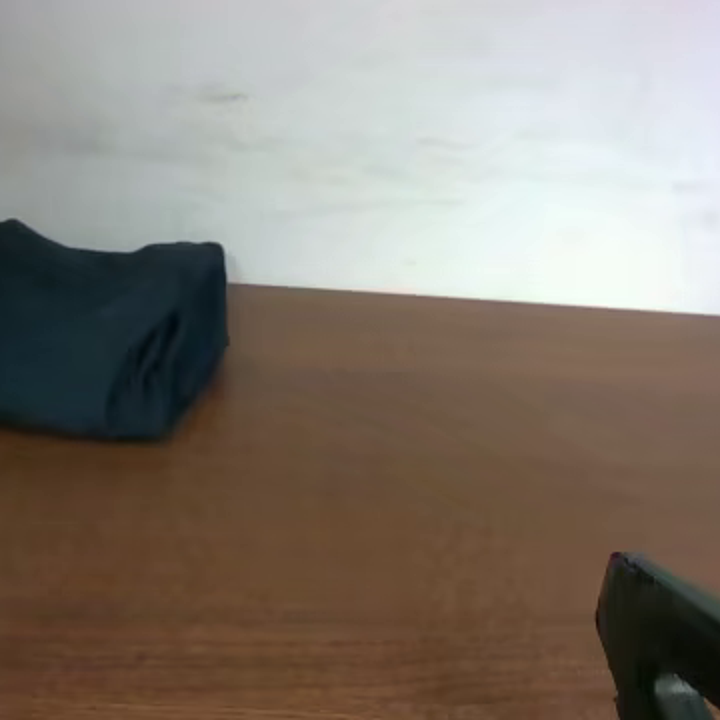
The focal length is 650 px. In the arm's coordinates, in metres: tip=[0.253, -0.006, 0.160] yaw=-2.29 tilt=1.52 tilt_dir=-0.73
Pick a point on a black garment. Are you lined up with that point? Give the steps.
Black garment: at (11, 329)
Going straight down, the gripper lands: below the picture
Error right in the picture ≈ -0.173 m
Error up in the picture ≈ 0.313 m
Picture right, in the arm's axes = (cos(yaw), sin(yaw)) = (cos(-2.29), sin(-2.29)) = (-0.659, -0.752)
Picture up, in the arm's axes = (-sin(yaw), cos(yaw)) = (0.752, -0.659)
Move = error right × picture right + error up × picture up = -0.173 × (-0.659, -0.752) + 0.313 × (0.752, -0.659) = (0.349, -0.076) m
Target = tip + move = (0.253, -0.006) + (0.349, -0.076) = (0.602, -0.082) m
Length of the move = √(0.349² + (-0.076)²) = 0.357 m
Lined up (within 0.02 m)? 0.357 ≥ 0.02, so no
